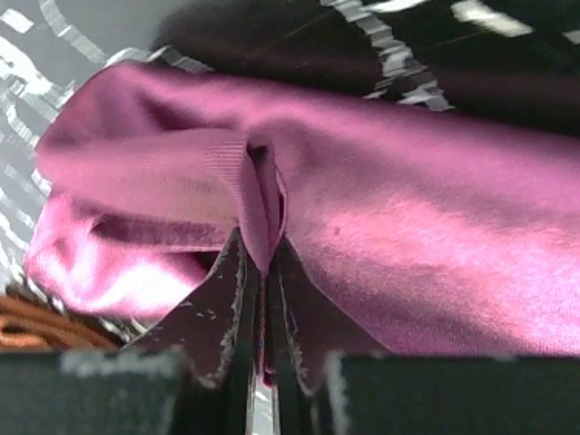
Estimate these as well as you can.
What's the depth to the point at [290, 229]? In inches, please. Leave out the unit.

5.4

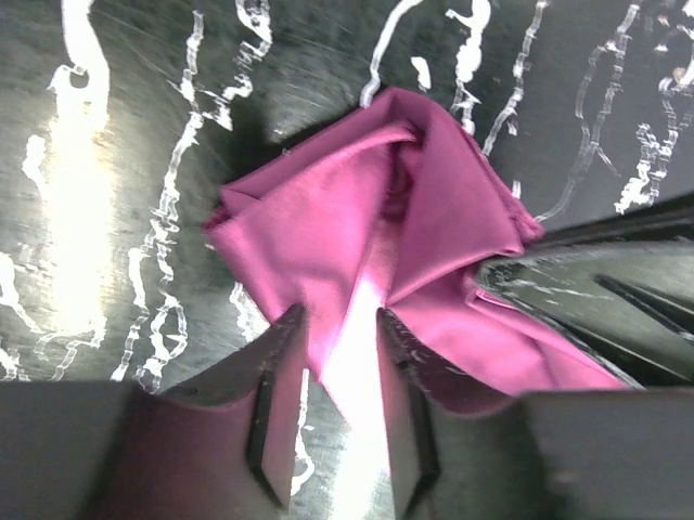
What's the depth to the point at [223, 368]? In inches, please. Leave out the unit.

3.5

